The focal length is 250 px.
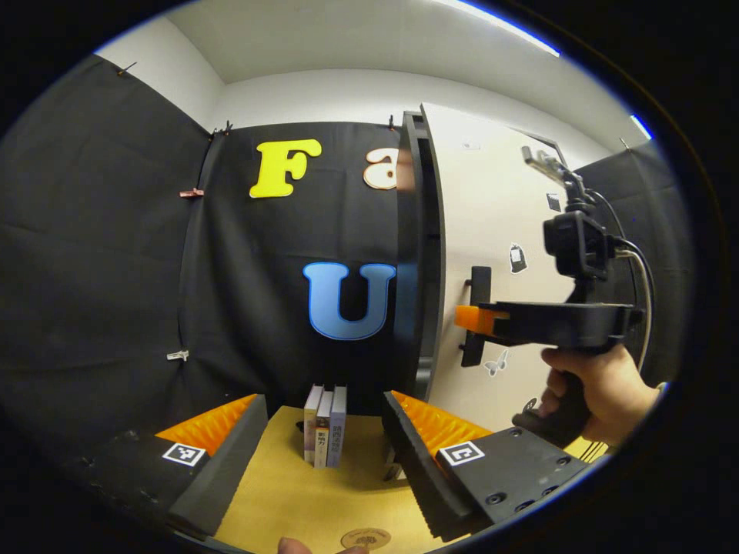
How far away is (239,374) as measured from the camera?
803 millimetres

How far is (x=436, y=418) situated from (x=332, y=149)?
40.35 inches

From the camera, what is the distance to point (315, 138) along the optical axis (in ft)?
2.831

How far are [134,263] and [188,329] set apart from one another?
363mm

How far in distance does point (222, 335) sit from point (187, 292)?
23.8 centimetres

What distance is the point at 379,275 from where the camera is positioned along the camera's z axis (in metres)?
0.818

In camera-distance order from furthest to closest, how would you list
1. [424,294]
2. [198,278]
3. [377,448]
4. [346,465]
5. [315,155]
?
[315,155]
[198,278]
[377,448]
[346,465]
[424,294]

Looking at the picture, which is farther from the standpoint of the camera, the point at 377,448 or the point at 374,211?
the point at 374,211

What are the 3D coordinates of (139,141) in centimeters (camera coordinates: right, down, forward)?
(-70.3, -52.5, 40.4)

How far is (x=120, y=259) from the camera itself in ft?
1.414

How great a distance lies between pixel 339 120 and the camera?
0.898 meters

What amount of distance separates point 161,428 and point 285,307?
0.742 metres

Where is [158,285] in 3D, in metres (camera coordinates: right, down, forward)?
(-0.694, 0.028, 0.596)

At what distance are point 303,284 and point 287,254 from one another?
0.135 meters

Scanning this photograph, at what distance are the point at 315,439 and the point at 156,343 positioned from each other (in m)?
0.630

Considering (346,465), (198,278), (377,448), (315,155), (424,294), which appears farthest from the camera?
(315,155)

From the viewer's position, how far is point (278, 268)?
2.689 ft

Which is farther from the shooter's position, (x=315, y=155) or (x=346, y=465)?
(x=315, y=155)

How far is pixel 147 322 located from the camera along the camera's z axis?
0.536m

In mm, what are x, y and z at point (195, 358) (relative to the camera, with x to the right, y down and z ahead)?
(-660, 369, 729)

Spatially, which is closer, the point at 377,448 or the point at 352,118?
the point at 377,448

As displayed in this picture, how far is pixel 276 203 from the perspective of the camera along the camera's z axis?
0.830 m

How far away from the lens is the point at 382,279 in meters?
0.817
